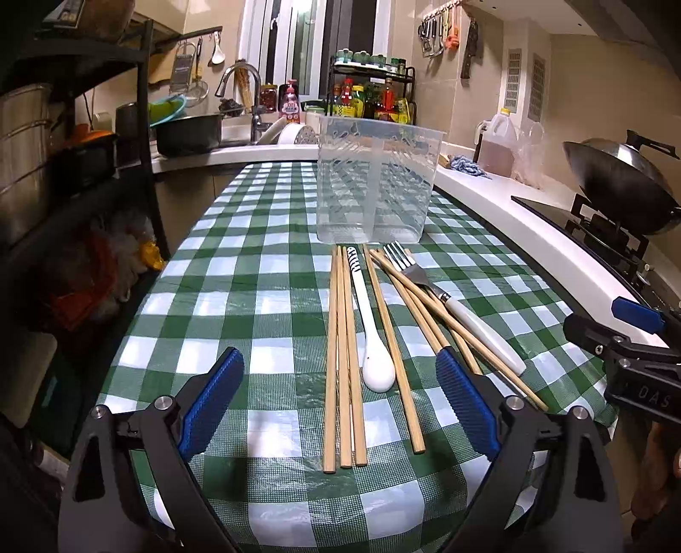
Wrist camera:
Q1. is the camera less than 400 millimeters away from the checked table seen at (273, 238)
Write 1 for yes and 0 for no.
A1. 1

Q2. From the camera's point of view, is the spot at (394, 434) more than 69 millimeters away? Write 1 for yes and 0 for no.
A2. 1

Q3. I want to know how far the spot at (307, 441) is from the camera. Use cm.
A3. The spot at (307, 441) sits about 12.9 centimeters away.

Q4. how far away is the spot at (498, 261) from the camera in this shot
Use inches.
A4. About 12.7 inches.

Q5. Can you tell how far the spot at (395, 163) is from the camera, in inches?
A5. Roughly 11.1 inches from the viewpoint.

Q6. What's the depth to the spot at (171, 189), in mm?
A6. It's about 686 millimeters away.

